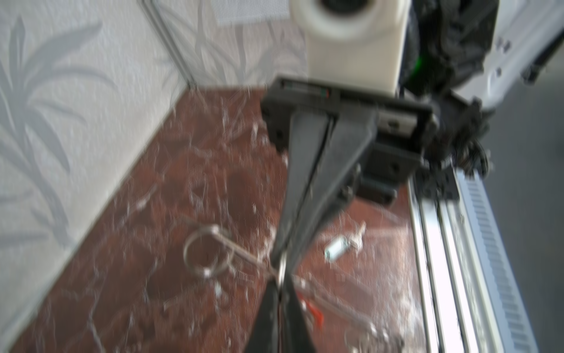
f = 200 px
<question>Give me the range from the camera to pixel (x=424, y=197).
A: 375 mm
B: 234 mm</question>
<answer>A: 375 mm</answer>
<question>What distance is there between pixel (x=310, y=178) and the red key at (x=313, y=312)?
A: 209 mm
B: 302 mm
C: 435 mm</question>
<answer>B: 302 mm</answer>
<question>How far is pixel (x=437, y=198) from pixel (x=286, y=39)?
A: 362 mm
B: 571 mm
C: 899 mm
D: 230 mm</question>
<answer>B: 571 mm</answer>
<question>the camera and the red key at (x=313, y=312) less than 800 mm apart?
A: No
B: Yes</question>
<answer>B: Yes</answer>
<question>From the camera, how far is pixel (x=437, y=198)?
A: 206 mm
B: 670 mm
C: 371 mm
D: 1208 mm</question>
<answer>C: 371 mm</answer>
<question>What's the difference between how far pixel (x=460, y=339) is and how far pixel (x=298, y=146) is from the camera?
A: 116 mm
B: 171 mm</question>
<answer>B: 171 mm</answer>
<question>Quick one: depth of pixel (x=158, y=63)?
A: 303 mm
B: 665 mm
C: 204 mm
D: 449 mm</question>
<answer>B: 665 mm</answer>
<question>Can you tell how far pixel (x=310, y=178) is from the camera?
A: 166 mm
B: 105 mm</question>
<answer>B: 105 mm</answer>
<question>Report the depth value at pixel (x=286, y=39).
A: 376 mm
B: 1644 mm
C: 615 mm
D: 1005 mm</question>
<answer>C: 615 mm</answer>
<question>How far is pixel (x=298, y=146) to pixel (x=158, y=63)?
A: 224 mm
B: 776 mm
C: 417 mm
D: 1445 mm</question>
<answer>B: 776 mm</answer>
